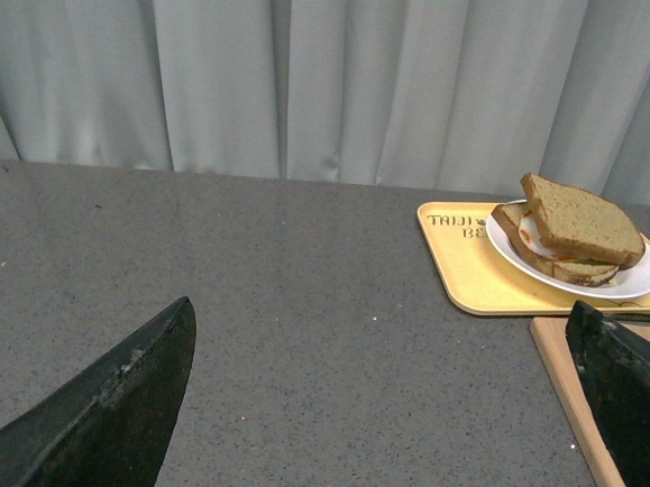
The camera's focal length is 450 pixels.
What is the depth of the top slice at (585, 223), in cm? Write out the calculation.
True size ≈ 14.4 cm
Endpoints: (530, 207), (644, 242)
Apparent size = sqrt((644 - 530)^2 + (242 - 207)^2) = 119 px
Distance = focal length * true size / apparent size = 450 * 14.4 / 119 = 54.5 cm
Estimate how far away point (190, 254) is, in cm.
55.3
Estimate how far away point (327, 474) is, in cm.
32.6
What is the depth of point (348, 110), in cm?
67.3
